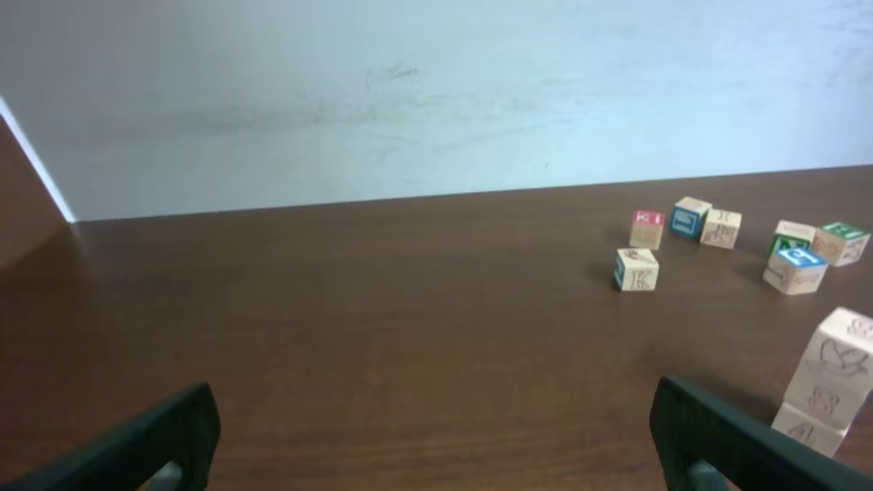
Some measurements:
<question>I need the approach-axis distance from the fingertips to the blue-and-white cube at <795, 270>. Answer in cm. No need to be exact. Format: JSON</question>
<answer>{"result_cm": 27}</answer>
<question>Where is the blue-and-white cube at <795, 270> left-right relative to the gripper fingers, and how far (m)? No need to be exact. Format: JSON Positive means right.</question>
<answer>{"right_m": 0.32}</answer>
